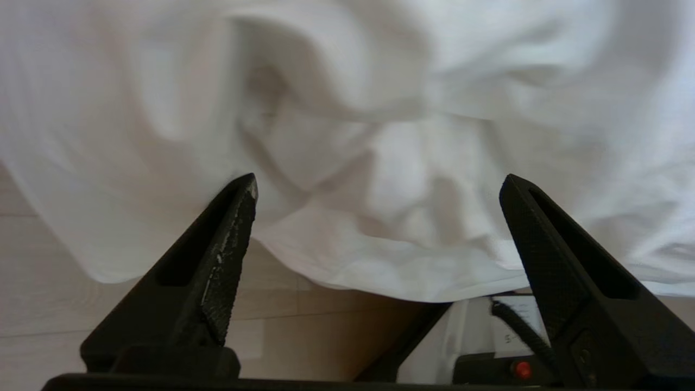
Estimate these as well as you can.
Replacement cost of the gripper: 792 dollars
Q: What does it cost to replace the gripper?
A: Replacing the gripper costs 792 dollars.
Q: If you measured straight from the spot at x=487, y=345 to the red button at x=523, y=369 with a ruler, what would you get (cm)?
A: 6.0 cm
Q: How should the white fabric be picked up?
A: Pinch a raised fold gently between the fingers and lift slowly so it doesn't snag.
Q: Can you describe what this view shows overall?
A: A large piece of white fabric lies rumpled across a pale, wood-look surface, seen between two black gripper fingers. At the bottom there is some dark equipment with a cable and a small red part.
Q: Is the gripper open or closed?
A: Open
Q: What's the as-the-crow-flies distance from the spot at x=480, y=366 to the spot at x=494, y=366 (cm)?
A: 2.5 cm
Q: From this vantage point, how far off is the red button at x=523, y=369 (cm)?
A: 55.6 cm
